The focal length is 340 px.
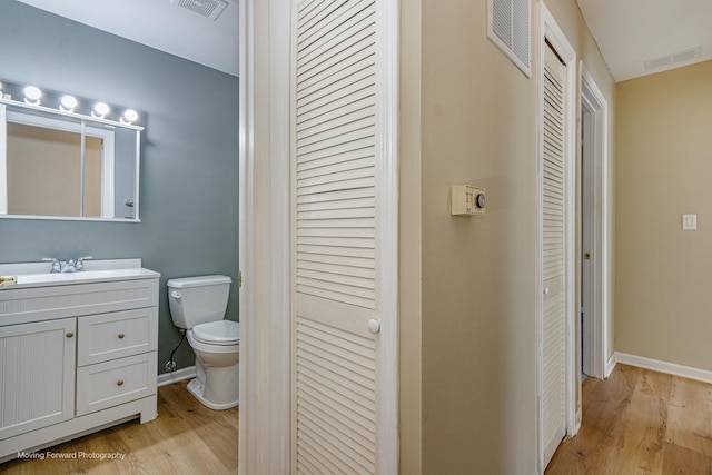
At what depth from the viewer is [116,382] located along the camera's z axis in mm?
1927

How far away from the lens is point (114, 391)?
1.92 meters

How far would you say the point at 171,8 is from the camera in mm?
2049

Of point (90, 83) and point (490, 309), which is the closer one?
point (490, 309)

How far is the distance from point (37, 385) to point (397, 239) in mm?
2021

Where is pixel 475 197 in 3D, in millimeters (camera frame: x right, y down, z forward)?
(340, -114, 962)

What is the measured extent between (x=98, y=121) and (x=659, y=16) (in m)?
3.62

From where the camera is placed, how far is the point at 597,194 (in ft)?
8.58

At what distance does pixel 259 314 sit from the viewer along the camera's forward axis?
125 centimetres

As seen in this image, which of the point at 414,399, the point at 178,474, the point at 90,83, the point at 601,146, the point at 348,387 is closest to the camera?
the point at 414,399

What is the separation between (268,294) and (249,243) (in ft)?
0.67

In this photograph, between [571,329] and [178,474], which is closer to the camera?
[178,474]

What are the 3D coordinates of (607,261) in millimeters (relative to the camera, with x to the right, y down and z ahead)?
(2064, 200, 2771)

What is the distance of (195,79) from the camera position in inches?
106

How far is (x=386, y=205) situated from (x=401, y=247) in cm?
12

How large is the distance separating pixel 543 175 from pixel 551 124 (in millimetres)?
301

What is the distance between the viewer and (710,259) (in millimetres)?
2555

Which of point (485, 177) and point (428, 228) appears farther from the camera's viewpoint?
point (485, 177)

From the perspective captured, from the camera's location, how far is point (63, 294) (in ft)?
5.78

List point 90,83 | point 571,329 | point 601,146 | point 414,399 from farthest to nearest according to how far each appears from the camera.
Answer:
point 601,146 → point 90,83 → point 571,329 → point 414,399

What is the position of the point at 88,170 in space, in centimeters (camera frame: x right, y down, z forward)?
(-175, -44, 222)

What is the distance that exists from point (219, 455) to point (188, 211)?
68.1 inches

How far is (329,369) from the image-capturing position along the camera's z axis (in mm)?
1107
